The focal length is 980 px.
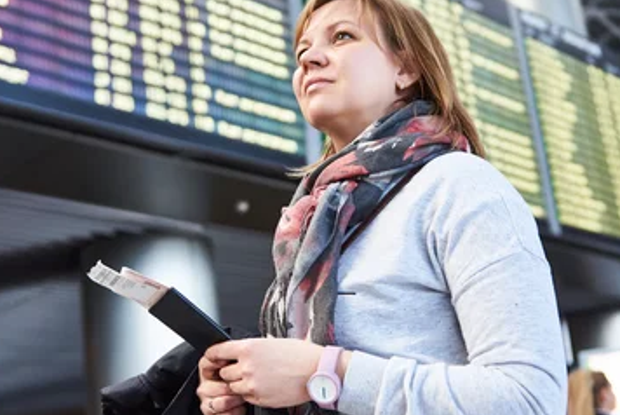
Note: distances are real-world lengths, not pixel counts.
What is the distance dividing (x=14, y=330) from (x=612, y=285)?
5263 millimetres

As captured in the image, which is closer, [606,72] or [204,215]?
[204,215]

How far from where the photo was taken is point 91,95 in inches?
160

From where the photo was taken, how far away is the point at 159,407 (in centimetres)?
138

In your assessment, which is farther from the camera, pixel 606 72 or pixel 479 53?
pixel 606 72

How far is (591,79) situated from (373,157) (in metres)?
7.20

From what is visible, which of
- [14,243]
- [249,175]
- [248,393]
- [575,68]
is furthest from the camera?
[575,68]

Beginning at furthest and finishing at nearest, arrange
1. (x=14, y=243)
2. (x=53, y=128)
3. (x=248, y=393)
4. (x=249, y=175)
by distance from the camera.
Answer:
(x=14, y=243) → (x=249, y=175) → (x=53, y=128) → (x=248, y=393)

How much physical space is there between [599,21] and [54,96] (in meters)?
18.9

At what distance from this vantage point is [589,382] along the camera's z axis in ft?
15.2

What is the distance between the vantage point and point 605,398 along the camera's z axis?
464 cm

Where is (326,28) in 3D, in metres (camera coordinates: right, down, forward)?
(0.02, -0.27, 1.47)

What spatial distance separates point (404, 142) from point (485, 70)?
5789mm

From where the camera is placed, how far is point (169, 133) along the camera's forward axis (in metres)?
4.35

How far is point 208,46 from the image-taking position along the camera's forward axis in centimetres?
469

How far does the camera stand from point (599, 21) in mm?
21078

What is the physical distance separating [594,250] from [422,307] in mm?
6530

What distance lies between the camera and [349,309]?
1.22 m

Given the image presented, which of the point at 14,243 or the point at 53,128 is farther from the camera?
the point at 14,243

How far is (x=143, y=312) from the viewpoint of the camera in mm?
5539

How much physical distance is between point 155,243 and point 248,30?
150cm

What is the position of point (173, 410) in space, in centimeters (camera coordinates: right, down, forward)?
(-18, 27, 131)

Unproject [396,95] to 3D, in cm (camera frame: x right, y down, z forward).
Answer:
(13, -17, 146)
